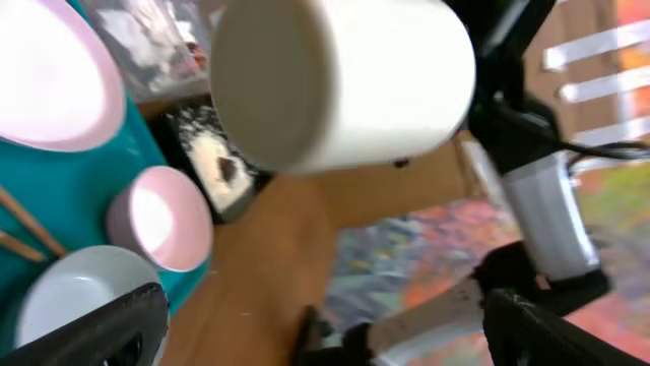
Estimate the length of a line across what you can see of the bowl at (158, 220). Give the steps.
True span ≈ 12.0 cm
Opposite edges: (121, 194), (211, 242)
Span in pixels = √((211 - 121)² + (242 - 194)²) = 102 px
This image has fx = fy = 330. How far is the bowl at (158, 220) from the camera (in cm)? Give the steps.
Distance from the camera = focal length × true span / span in pixels = 330 × 12.0 / 102 = 38.8 cm
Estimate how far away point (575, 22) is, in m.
0.898
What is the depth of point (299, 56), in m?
0.087
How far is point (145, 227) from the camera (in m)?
0.376
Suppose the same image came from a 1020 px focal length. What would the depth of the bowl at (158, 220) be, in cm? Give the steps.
Distance from the camera = focal length × true span / span in pixels = 1020 × 12.0 / 102 = 120.0 cm
